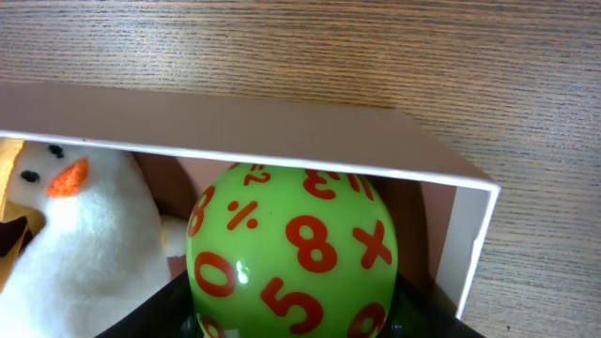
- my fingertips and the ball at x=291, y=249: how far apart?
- The ball at x=291, y=249 is 31 mm away.
